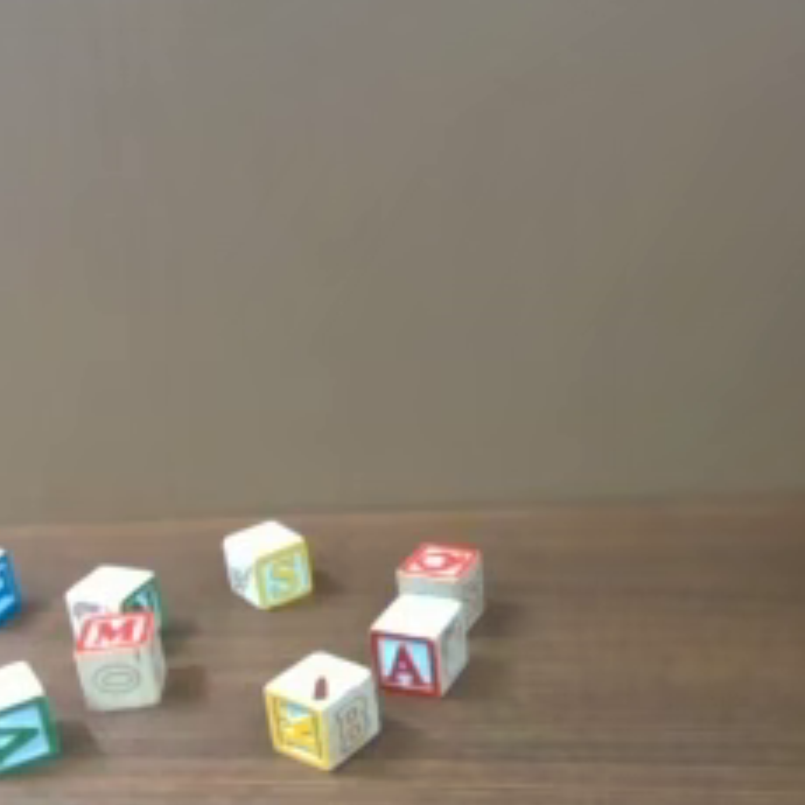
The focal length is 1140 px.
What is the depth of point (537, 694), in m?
0.458
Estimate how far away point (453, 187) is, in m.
0.564
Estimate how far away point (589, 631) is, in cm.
50.0
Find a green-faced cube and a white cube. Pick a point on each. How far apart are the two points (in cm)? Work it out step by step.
Green-faced cube: pixel (1, 701), depth ≈ 43.4 cm
White cube: pixel (320, 698), depth ≈ 41.9 cm
Gap in the image plane ≈ 12.3 cm
Depth gap = 43.4 - 41.9 = 1.5 cm
Distance = √(gap in the image plane² + depth gap²) = √(12.3² + 1.5²) = 12.4 cm
